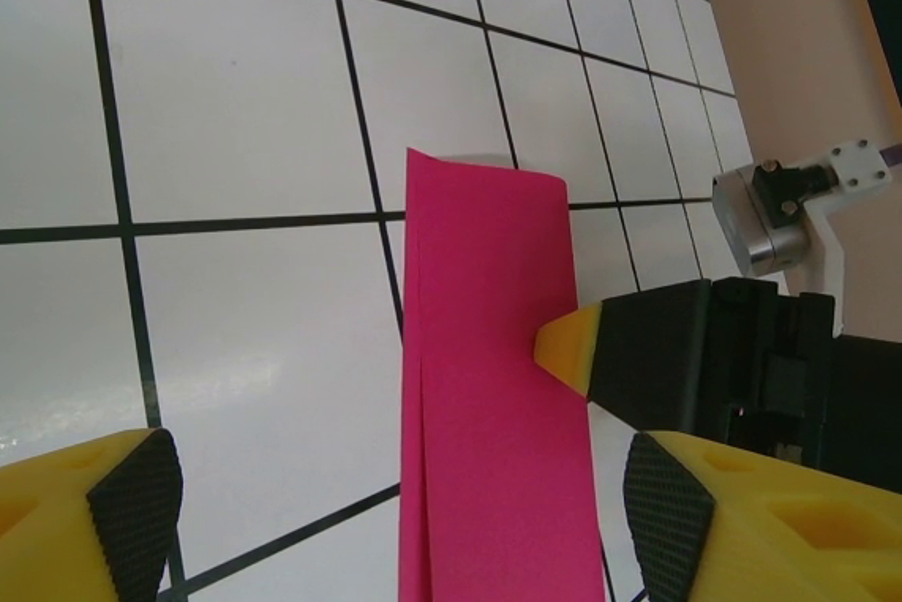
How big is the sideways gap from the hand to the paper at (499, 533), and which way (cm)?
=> Right: 4.1 cm
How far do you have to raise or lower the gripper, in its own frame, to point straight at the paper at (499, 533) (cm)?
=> Down: 14.8 cm
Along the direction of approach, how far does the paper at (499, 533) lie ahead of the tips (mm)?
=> About 103 mm
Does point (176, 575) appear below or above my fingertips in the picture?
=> Below
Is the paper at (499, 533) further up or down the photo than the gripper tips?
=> Down
